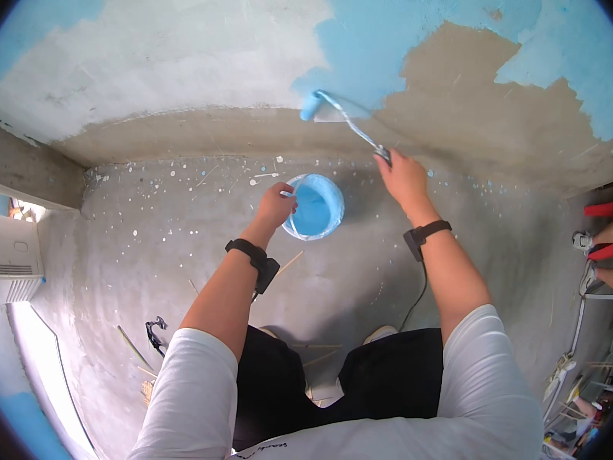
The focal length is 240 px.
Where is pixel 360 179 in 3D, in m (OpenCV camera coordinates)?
(0.180, -0.168, 0.768)

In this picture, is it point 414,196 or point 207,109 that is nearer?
point 414,196

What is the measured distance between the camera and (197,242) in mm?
749

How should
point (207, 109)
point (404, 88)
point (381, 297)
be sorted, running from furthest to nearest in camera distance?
point (381, 297), point (207, 109), point (404, 88)

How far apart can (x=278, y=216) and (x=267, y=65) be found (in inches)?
11.34

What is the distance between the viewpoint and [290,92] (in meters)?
0.422

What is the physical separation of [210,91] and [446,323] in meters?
0.629

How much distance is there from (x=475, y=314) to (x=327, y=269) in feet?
1.658

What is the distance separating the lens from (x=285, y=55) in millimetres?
321

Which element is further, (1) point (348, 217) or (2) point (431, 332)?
(1) point (348, 217)

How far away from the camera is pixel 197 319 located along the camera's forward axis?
26.6 cm

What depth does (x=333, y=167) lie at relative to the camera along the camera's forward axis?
0.773 m

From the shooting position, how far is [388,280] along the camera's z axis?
734mm

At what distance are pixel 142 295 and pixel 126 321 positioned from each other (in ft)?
0.536

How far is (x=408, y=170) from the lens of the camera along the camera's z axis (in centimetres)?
43.0

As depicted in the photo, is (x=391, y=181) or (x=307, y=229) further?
(x=307, y=229)

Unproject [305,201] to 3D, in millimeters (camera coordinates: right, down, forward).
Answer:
(-5, -90, 740)

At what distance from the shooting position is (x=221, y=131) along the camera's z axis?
603mm

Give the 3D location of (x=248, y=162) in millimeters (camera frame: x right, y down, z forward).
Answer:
(-200, -232, 775)

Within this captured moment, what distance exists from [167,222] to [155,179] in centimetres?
18.6

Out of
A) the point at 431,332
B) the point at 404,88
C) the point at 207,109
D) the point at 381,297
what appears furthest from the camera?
the point at 381,297

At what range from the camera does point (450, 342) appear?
0.270 m

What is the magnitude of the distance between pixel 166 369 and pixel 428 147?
80.2 cm
